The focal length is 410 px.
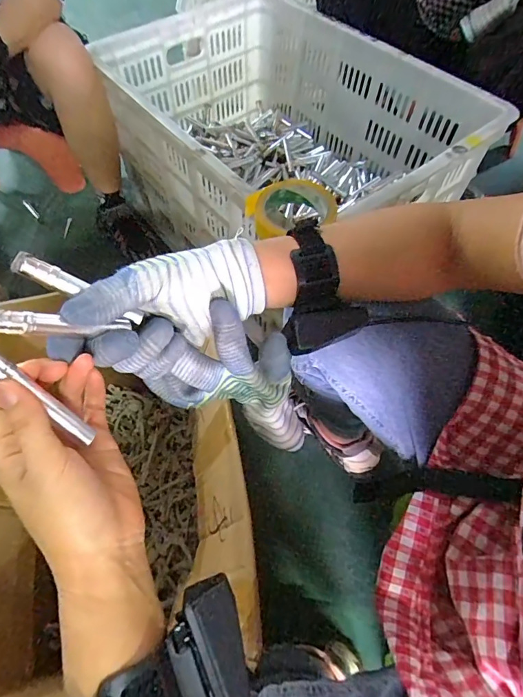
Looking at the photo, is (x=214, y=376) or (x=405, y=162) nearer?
(x=214, y=376)

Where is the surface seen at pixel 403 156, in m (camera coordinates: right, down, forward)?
(0.290, -0.400, 0.824)

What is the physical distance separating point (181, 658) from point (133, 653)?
3.1cm

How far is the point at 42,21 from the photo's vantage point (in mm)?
657

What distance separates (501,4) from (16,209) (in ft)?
3.88

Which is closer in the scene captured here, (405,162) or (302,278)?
(302,278)

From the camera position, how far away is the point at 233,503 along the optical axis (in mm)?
403

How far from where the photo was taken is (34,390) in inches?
9.45

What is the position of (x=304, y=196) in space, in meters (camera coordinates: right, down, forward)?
(0.054, -0.199, 0.517)

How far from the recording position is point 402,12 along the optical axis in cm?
84.6

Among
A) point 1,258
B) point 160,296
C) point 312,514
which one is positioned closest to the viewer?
point 160,296

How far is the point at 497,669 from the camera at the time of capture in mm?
331

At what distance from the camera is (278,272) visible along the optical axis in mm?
329

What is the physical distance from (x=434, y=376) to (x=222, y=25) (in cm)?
88.9

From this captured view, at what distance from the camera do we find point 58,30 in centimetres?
61.1

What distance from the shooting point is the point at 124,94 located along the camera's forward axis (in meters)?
0.67

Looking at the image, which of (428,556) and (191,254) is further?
(428,556)

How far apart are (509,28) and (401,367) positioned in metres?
0.70

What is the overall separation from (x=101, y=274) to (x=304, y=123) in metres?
0.64

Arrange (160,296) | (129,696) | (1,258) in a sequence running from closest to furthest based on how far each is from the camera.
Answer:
(129,696) < (160,296) < (1,258)

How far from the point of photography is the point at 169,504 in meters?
0.65

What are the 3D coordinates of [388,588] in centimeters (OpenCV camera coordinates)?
(11.6, 21.9, 41.0)

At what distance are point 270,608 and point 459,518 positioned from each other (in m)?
0.39
